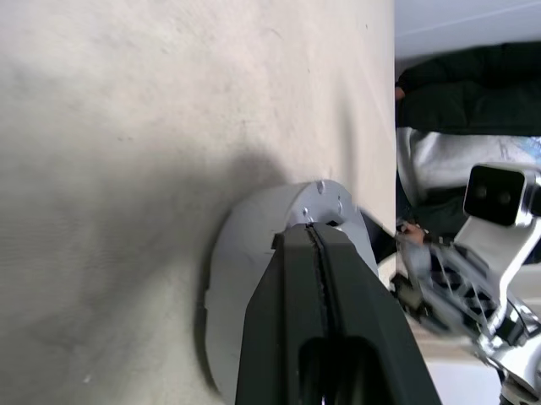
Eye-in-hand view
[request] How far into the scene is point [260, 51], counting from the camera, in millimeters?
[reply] Roughly 161 millimeters.
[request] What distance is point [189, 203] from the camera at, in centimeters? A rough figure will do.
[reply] 11 centimeters from the camera.
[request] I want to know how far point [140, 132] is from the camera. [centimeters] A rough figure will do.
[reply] Roughly 10 centimeters.
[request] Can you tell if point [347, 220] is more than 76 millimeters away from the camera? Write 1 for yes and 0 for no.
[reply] 1
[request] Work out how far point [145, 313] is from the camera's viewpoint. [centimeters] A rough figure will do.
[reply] Around 10 centimeters.
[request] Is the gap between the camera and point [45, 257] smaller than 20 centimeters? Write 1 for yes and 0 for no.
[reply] 1
